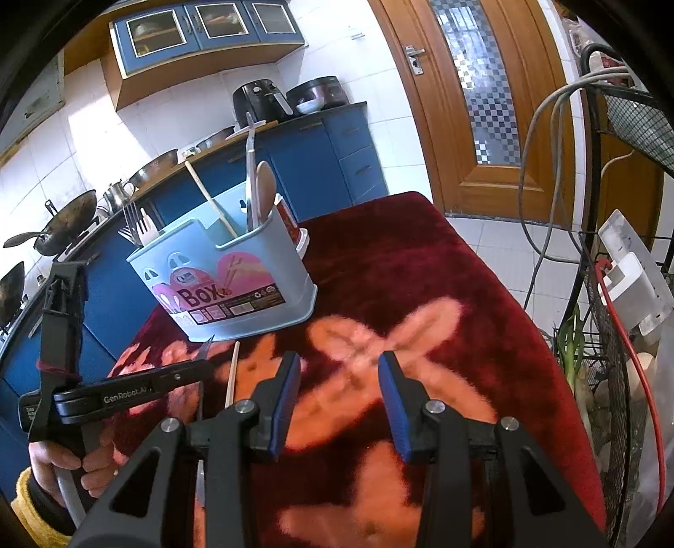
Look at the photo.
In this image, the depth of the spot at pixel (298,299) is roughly 25.3 centimeters.
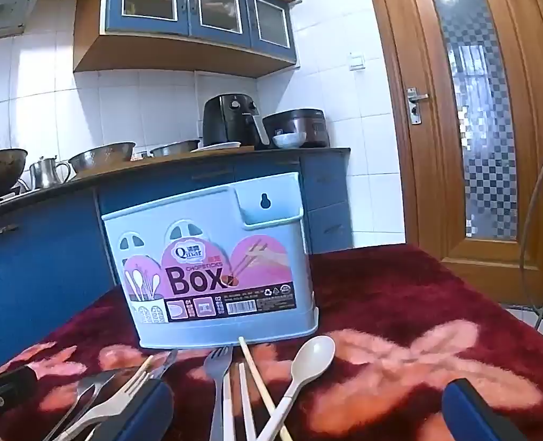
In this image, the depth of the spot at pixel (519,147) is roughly 110.8 centimeters.
